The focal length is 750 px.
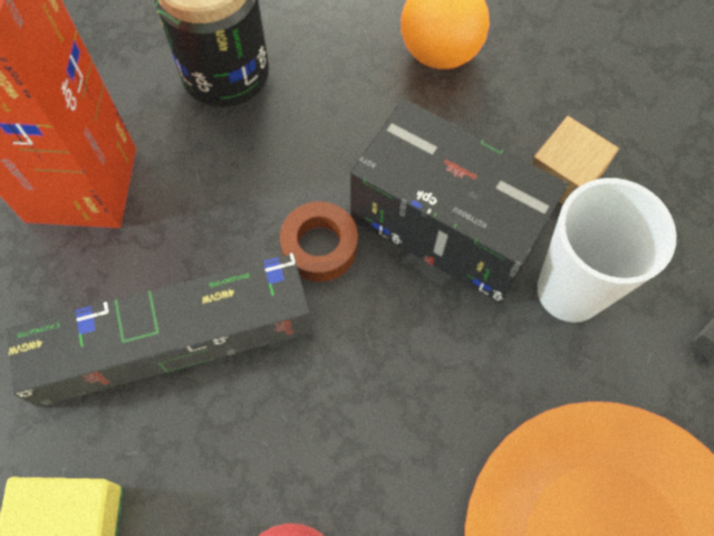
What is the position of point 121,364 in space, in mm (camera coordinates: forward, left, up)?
(484, 152, -62)

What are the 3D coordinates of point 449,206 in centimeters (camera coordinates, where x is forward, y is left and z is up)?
(49.3, -6.0, 4.1)

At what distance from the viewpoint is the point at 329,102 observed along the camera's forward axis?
61.0cm

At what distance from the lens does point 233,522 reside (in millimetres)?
488

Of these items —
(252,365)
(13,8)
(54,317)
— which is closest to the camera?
(13,8)

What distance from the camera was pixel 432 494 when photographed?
0.495 meters

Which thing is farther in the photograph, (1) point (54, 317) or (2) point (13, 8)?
(1) point (54, 317)

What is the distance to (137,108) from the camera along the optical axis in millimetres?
607

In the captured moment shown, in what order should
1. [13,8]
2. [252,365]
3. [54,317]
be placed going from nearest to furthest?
[13,8] < [54,317] < [252,365]

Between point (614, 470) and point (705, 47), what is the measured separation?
36.8 centimetres

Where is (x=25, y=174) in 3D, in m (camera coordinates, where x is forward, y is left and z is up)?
(0.495, 0.218, 0.061)

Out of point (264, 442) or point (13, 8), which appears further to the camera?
point (264, 442)

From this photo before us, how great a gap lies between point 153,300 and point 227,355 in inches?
2.59

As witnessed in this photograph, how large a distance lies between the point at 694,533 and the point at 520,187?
0.814 ft

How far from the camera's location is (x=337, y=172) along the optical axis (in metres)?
0.586

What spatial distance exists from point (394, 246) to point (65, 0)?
1.184 ft

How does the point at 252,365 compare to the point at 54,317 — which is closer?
the point at 54,317

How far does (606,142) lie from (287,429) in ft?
1.022

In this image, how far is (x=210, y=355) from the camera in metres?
0.519

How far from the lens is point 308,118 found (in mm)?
604

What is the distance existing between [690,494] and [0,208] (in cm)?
52.9

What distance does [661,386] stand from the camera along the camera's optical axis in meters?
0.523

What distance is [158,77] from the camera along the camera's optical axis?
618 millimetres
